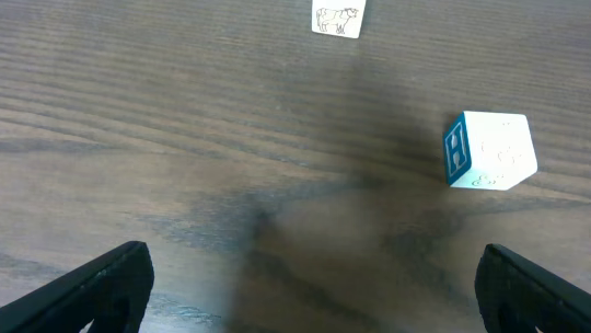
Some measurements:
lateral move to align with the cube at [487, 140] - 3.3 in right
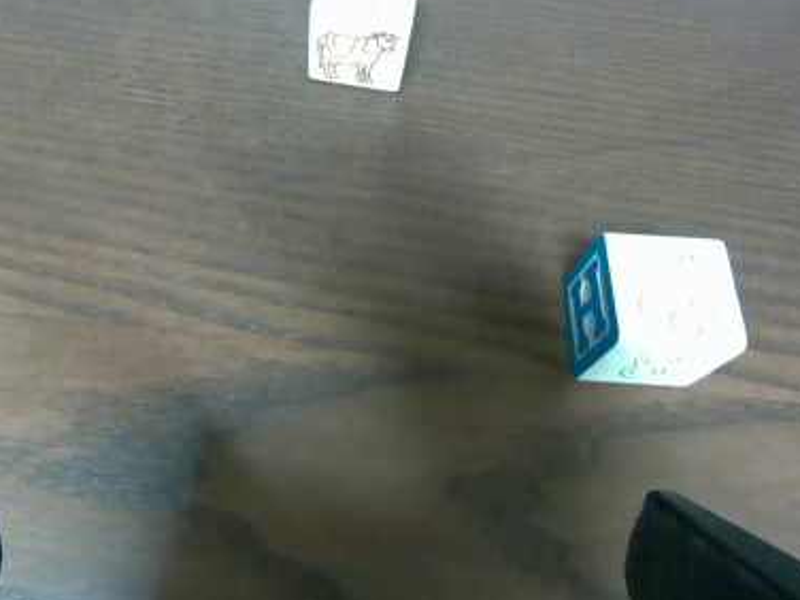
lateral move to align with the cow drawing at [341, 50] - 0.4 in right
